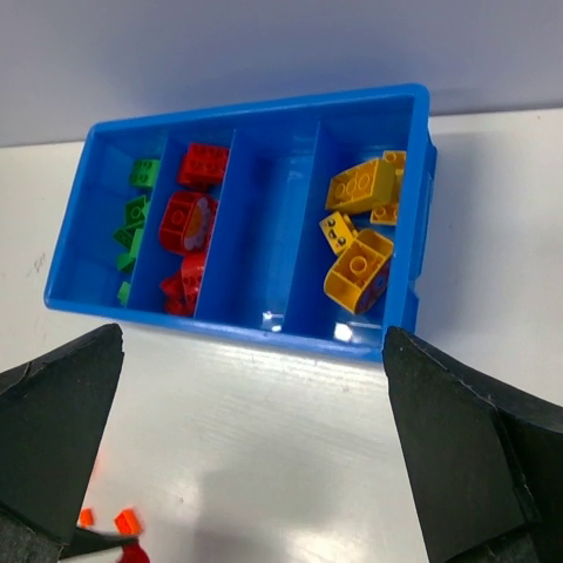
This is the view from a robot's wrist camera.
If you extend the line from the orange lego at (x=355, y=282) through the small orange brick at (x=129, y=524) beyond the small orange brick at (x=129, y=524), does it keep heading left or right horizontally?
left
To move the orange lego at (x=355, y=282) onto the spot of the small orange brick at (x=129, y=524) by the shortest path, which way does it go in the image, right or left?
left
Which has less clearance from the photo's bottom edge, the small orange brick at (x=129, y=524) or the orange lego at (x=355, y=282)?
the small orange brick
